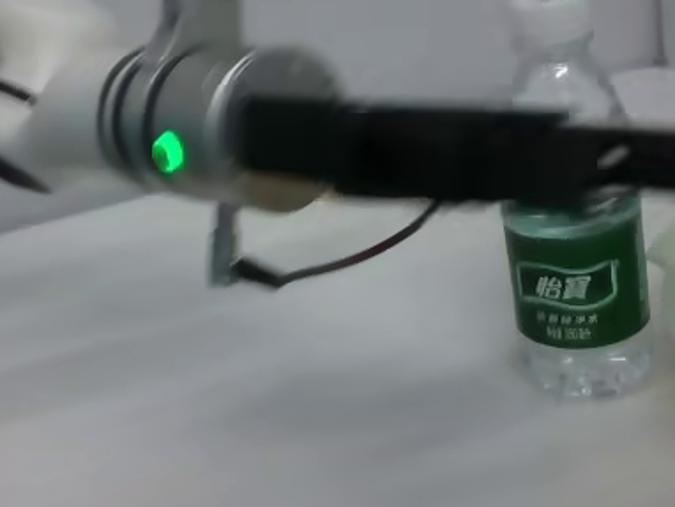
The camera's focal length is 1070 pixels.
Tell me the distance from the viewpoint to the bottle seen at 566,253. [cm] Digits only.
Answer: 44.7
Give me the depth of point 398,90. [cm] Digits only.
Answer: 88.6
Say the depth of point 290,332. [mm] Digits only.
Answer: 590
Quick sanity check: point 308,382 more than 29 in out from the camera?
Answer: no
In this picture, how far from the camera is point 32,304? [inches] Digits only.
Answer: 27.1
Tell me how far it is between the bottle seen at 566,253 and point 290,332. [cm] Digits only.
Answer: 19.2
